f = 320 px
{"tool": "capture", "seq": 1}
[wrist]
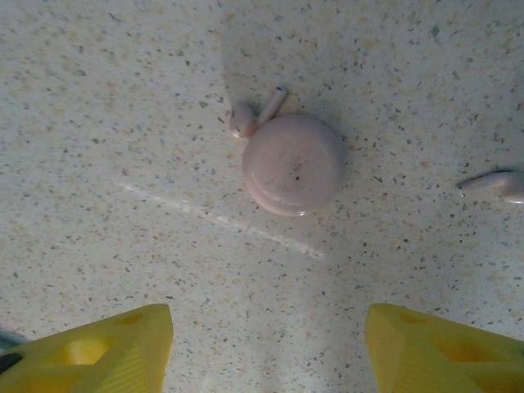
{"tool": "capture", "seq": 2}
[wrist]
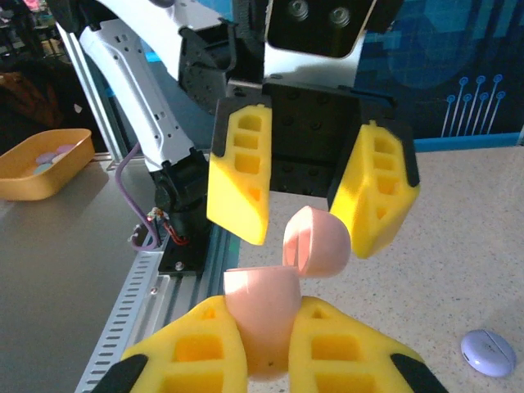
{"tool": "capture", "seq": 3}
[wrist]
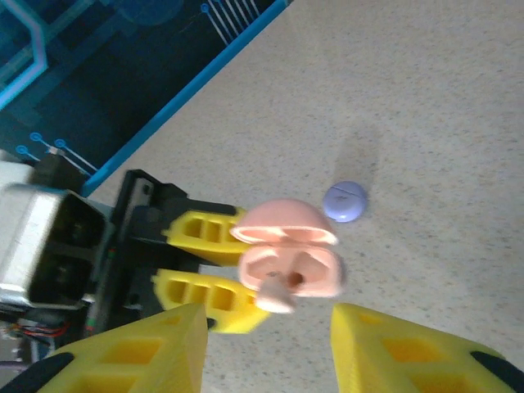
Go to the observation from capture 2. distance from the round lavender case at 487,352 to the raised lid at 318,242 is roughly 0.36 m
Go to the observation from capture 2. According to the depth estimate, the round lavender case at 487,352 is 0.34 m from the camera.
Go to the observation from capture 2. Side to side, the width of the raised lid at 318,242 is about 0.02 m.
